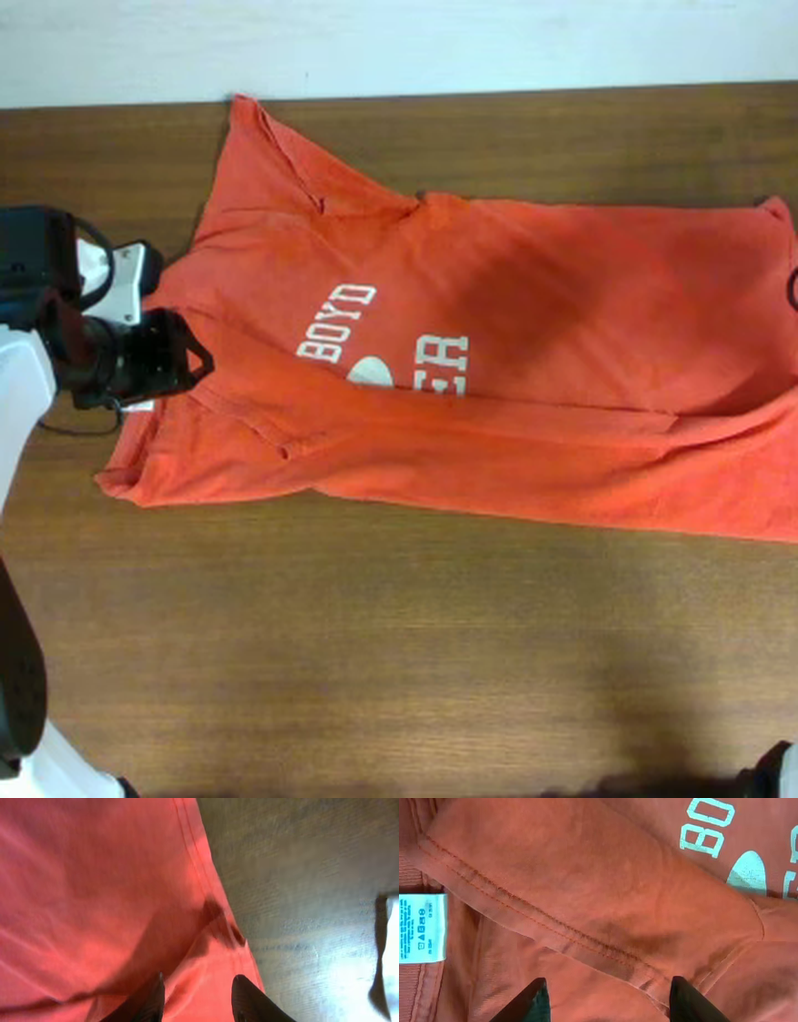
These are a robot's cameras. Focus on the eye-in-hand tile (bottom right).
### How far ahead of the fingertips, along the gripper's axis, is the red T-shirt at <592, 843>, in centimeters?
Approximately 8.8 centimeters

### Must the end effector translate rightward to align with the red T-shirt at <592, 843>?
No

